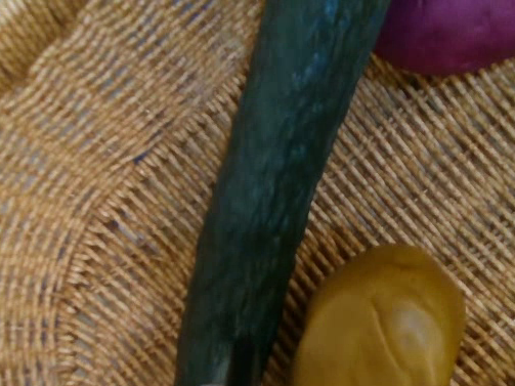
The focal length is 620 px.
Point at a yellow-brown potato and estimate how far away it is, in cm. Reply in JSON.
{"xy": [385, 349], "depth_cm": 18.5}
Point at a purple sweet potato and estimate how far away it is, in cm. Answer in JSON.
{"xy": [482, 31], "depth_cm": 20.6}
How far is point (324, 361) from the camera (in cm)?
18.8
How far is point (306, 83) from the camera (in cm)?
19.0
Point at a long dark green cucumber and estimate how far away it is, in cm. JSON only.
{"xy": [277, 174], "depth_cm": 20.1}
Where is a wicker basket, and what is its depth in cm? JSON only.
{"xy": [42, 257], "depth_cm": 25.8}
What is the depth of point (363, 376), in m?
0.18
